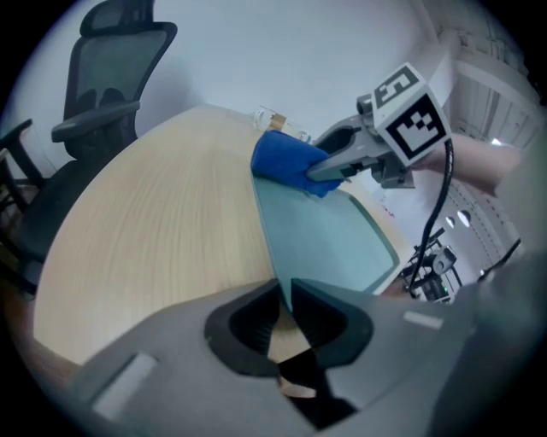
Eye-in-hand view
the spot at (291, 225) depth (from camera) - 16.9 centimetres.
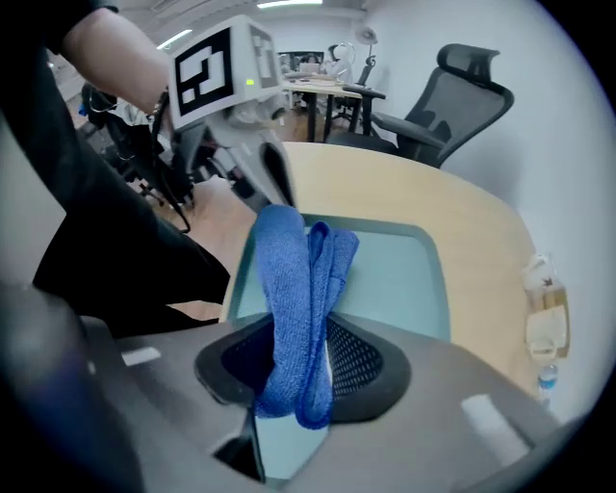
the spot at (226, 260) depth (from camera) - 98.2 centimetres.
